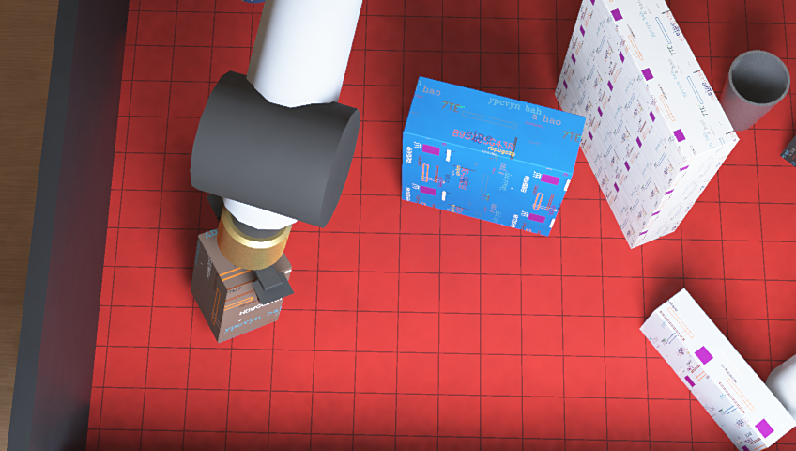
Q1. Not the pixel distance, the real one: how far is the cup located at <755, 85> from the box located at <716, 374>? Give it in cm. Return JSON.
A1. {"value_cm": 36}

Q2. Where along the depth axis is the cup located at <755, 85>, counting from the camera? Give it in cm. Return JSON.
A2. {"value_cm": 142}

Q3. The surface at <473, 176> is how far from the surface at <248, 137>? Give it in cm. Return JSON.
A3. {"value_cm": 31}

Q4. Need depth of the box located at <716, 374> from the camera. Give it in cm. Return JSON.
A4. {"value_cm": 127}

